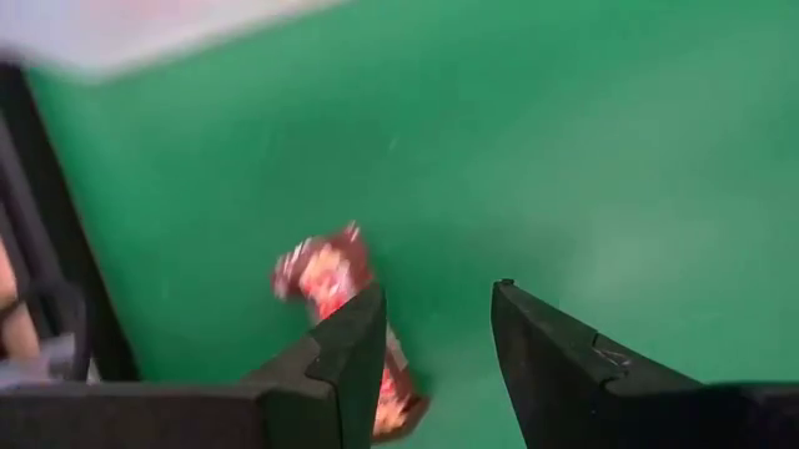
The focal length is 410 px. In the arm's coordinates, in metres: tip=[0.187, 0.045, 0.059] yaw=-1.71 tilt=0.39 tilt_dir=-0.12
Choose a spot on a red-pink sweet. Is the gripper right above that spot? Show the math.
Red-pink sweet: pixel (327, 277)
Going straight down, the gripper lands at: (427, 276)
Gap right in the image: about -0.042 m
Gap up in the image: about 0.001 m
Image right, in the arm's axes = (cos(yaw), sin(yaw)) = (cos(-1.71), sin(-1.71)) = (-0.139, -0.990)
Image up, in the arm's axes = (-sin(yaw), cos(yaw)) = (0.990, -0.139)
Move = gap right * image right + gap up * image up = -0.042 * (-0.139, -0.990) + 0.001 * (0.990, -0.139) = (0.007, 0.041) m
Goal = tip + move = (0.187, 0.045) + (0.007, 0.041) = (0.194, 0.086) m
Length of the move = sqrt(0.007^2 + 0.041^2) = 0.042 m
Lined up (within 0.02 m)? 0.042 >= 0.02, so no
